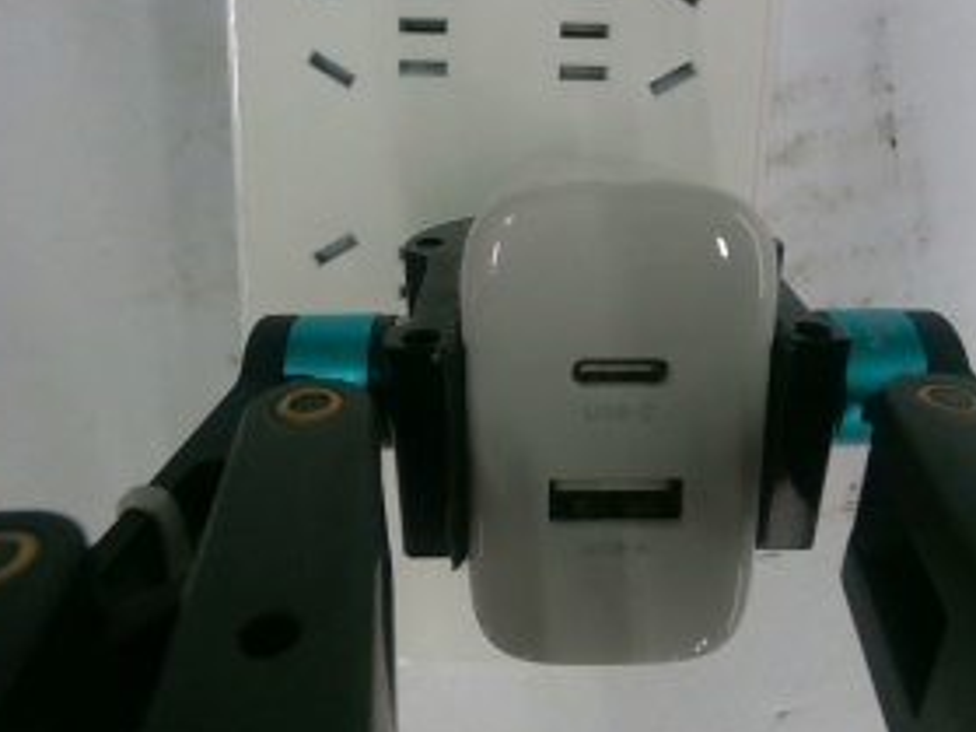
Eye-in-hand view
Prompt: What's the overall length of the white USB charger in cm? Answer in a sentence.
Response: It's about 5.8 centimeters long.

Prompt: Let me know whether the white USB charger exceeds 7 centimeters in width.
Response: No

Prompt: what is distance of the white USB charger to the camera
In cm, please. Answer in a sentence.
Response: I'd say 8.3 centimeters.

